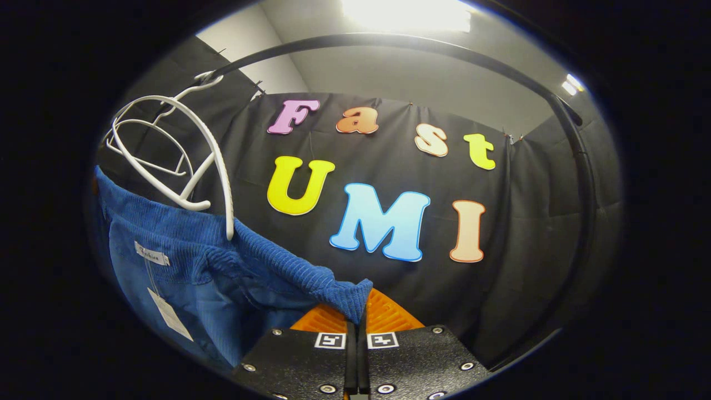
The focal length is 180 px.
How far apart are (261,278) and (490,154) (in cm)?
125.3

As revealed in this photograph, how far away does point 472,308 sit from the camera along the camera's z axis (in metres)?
0.600

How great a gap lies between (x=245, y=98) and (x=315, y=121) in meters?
0.746

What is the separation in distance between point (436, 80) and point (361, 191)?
226.7 centimetres

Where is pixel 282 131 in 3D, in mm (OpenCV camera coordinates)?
(-463, -511, 962)

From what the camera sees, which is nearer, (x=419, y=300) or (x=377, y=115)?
(x=419, y=300)

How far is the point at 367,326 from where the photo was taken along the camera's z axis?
8.1 cm

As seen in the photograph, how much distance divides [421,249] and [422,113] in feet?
3.015

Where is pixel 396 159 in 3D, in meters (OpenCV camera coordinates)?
(0.207, -0.261, 0.871)

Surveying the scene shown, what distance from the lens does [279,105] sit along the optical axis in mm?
1008

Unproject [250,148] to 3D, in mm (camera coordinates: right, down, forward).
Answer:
(-659, -392, 920)

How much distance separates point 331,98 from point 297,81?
170.5 centimetres

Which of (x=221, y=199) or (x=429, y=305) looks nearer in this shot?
(x=429, y=305)

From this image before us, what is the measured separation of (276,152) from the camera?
934 millimetres

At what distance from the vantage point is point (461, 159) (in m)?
0.847

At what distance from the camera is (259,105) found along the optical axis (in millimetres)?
1005

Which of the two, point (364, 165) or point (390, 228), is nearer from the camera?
point (390, 228)

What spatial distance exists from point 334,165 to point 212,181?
2.466ft

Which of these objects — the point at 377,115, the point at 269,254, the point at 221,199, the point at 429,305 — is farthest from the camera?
the point at 377,115

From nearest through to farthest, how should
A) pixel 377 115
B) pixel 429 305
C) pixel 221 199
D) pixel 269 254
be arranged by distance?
1. pixel 269 254
2. pixel 429 305
3. pixel 221 199
4. pixel 377 115

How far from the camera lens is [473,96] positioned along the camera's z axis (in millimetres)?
1663

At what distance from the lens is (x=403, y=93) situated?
84.71 inches

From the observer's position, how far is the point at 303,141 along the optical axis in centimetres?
94.9
